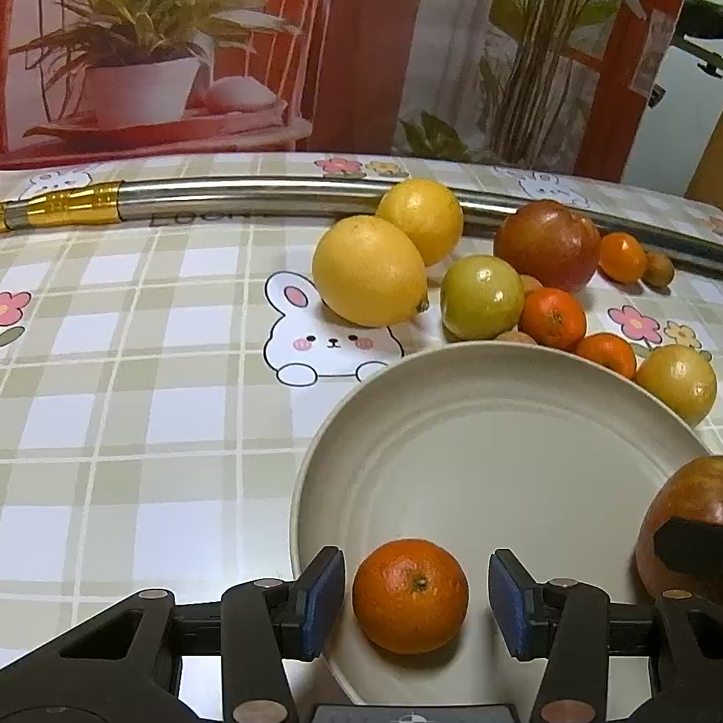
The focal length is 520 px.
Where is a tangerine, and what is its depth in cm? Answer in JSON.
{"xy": [410, 596], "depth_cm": 15.0}
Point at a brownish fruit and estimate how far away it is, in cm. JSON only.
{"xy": [546, 242], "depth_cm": 29.5}
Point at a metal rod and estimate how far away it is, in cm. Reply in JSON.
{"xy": [169, 201], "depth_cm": 30.8}
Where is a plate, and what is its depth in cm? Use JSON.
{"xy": [476, 447], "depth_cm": 23.0}
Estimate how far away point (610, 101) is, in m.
0.630
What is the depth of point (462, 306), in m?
0.263
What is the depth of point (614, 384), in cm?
24.7
